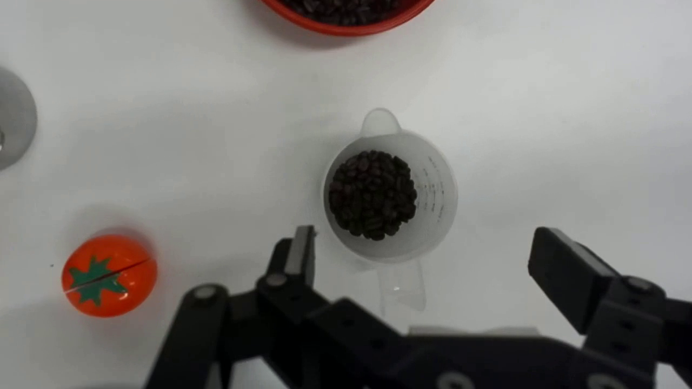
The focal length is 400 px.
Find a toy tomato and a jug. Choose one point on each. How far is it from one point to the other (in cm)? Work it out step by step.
Toy tomato: pixel (109, 270), depth ≈ 28.3 cm
Jug: pixel (392, 254), depth ≈ 28.6 cm
Offset across the image ≈ 20.3 cm
Depth offset = 28.6 - 28.3 = 0.3 cm
Straight-line distance = √(offset across the image² + depth offset²) = √(20.3² + 0.3²) = 20.3 cm
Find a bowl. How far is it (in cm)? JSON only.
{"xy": [357, 30], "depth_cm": 28.0}
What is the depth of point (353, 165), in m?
0.297
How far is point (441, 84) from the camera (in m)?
0.339
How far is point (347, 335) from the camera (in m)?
0.087
